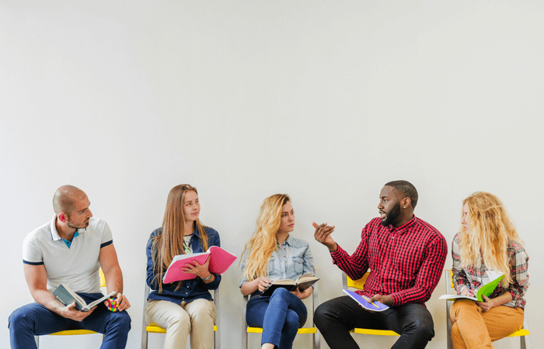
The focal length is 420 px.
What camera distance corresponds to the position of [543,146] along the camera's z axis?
10.5ft

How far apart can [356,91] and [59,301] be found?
2531 millimetres

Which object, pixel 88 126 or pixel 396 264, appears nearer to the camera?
pixel 396 264

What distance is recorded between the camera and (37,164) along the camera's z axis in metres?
3.26

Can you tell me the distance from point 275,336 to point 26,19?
3.05m

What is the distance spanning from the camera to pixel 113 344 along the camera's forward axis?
236 cm

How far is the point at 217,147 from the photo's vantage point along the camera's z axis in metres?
3.38

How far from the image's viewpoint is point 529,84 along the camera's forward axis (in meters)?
3.23

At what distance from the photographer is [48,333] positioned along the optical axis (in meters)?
2.46

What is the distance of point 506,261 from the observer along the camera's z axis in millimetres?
2490

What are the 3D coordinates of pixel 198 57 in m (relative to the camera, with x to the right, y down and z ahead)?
(-0.59, -0.95, 3.42)

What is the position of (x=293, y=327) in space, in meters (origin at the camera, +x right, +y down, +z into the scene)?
(0.13, 0.91, 2.52)

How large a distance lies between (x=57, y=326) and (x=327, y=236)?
1.71m

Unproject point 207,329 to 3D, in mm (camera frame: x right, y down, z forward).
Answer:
(-393, 944, 2564)

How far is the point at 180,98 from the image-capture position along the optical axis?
3.38 meters

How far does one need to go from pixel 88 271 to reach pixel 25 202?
1.01 meters

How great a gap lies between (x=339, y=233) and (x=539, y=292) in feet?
4.94

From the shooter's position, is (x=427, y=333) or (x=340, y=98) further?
(x=340, y=98)

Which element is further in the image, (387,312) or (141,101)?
(141,101)

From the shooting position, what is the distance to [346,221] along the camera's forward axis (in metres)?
3.29

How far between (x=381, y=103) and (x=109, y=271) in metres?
2.32
